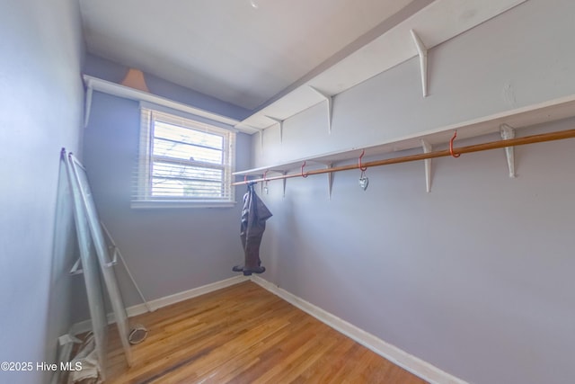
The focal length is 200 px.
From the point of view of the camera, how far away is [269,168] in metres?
2.32

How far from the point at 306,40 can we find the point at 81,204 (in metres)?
2.28

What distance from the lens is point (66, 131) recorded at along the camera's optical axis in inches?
52.9

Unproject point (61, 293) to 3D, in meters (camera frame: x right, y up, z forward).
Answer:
(-1.56, -0.70, 1.36)

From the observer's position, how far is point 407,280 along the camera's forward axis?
1.51 metres

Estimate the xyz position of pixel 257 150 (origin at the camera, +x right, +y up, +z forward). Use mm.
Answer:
(-466, 640, 3062)

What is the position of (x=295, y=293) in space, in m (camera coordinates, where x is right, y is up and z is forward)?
(0.09, -1.22, 2.38)

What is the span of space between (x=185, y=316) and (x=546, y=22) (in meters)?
3.47

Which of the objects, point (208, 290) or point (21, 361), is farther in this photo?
point (208, 290)

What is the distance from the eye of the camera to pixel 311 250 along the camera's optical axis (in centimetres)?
221

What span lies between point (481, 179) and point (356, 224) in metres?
0.91

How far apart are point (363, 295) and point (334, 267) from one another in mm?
342

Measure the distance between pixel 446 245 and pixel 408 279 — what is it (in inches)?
15.0

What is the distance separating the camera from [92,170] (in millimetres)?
1975

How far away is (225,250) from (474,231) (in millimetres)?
2671

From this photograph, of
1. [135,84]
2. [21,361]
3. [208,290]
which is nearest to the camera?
[21,361]

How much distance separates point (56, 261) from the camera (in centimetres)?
118

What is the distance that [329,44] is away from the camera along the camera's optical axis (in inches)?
73.9

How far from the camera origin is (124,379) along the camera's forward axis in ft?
4.51

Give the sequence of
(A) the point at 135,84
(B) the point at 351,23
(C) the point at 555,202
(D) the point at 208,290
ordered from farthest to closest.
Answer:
1. (D) the point at 208,290
2. (A) the point at 135,84
3. (B) the point at 351,23
4. (C) the point at 555,202

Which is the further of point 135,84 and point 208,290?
point 208,290

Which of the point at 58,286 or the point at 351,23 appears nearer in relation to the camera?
the point at 58,286

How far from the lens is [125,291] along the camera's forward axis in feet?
6.98
